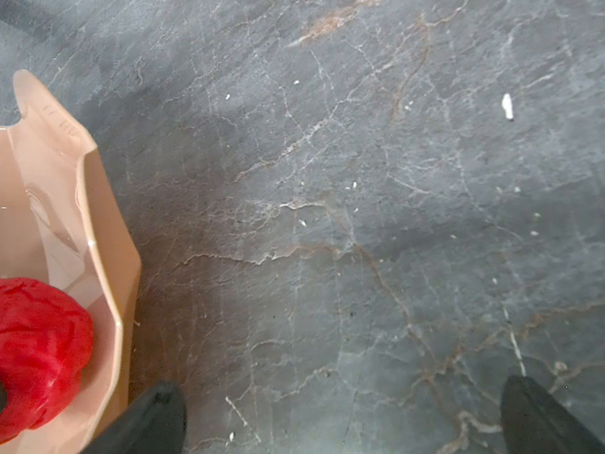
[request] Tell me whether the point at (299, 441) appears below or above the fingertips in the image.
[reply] below
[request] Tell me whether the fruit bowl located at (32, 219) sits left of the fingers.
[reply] yes
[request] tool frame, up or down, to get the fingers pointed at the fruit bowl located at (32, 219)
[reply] down
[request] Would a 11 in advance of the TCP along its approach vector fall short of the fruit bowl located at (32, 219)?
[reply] no
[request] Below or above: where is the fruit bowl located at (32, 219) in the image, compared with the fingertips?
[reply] above
